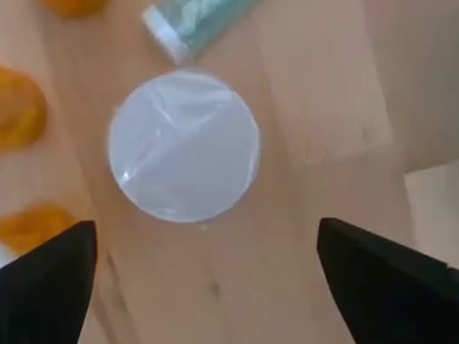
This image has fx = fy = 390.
In the wrist camera view, aligning the jaws with the wide white cap @ [184, 135] takes a move of zero inches to the left and one inch up.
